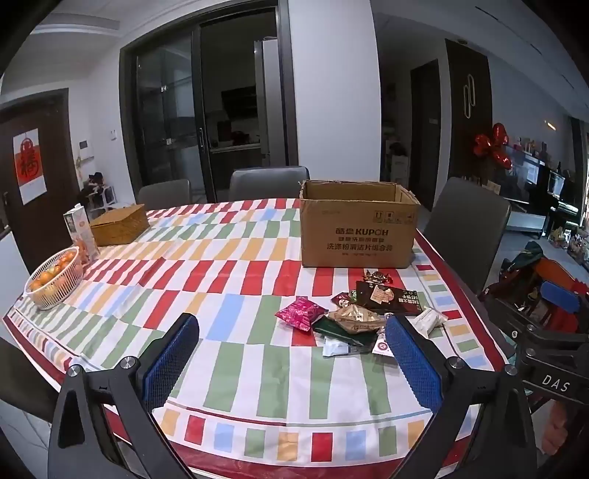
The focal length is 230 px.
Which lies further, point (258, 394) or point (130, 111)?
point (130, 111)

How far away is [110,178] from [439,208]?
8.725 ft

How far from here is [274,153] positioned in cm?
168.7

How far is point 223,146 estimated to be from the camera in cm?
356.3

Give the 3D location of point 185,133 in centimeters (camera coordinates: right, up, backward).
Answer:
(-88.5, 97.2, -155.8)

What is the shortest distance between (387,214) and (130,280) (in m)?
0.603

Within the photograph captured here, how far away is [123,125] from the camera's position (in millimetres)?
1387

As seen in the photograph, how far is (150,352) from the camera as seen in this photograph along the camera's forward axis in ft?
0.222

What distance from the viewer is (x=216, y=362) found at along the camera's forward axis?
28.6 cm

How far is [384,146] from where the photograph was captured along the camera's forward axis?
3.477m

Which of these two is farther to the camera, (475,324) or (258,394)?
(475,324)

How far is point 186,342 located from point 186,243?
58.6 cm

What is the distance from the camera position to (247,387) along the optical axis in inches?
9.90

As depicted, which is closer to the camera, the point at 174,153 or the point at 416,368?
the point at 416,368

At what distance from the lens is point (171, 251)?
1.885 feet

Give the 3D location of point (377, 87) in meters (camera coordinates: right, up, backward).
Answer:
(0.589, 1.119, -1.176)

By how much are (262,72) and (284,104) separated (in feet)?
1.415
